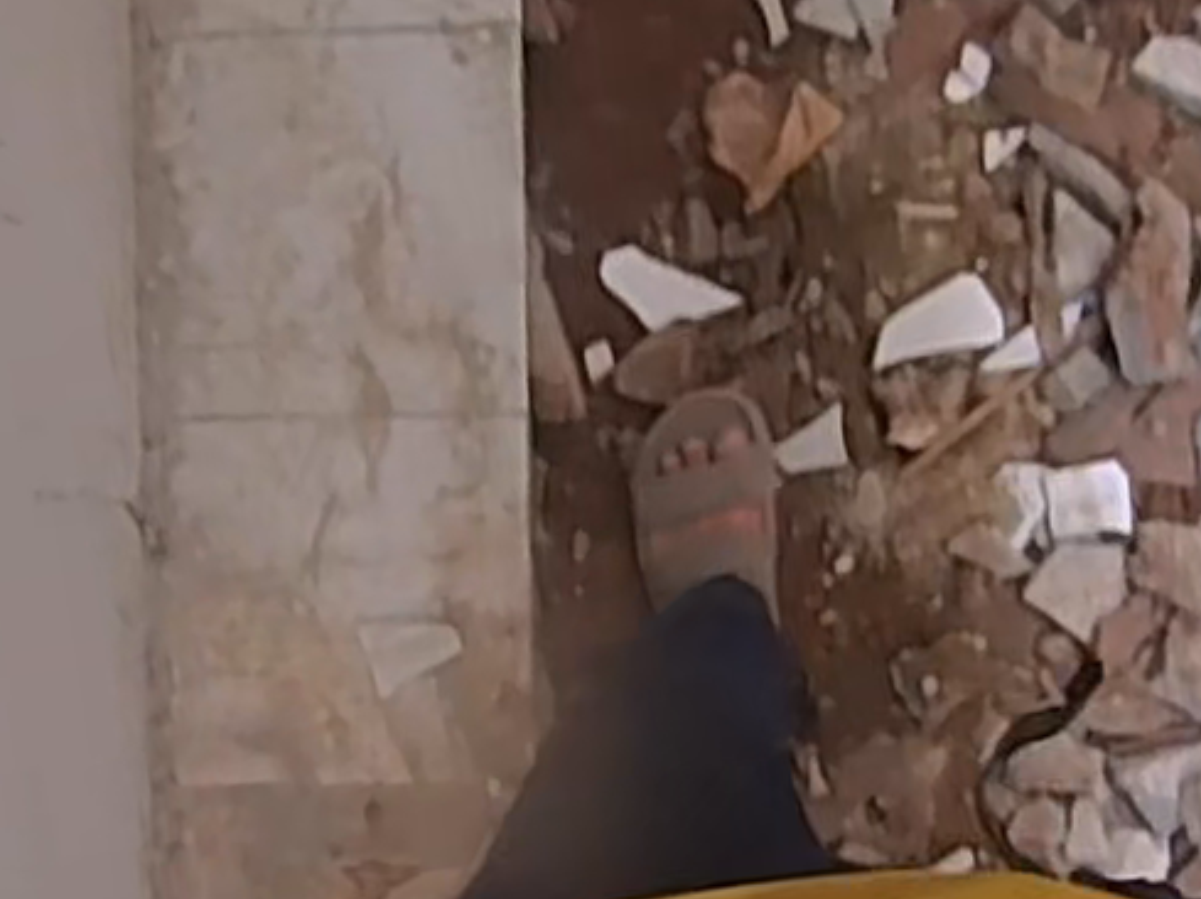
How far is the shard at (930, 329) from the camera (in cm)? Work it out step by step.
Edges: (875, 344), (1005, 319)
Real size ~ 10.5 cm
Size in the image = sqrt((1005 - 875)**2 + (344 - 319)**2) = 132 px
Focal length ~ 1730 px
Depth = focal length * real size / size in the image = 1730 * 10.5 / 132 = 137.6 cm
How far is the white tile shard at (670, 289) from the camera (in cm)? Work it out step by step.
Edges: (602, 254), (731, 313)
Real size ~ 12.0 cm
Size in the image = sqrt((731 - 602)**2 + (313 - 254)**2) = 142 px
Depth = focal length * real size / size in the image = 1730 * 12.0 / 142 = 146.2 cm
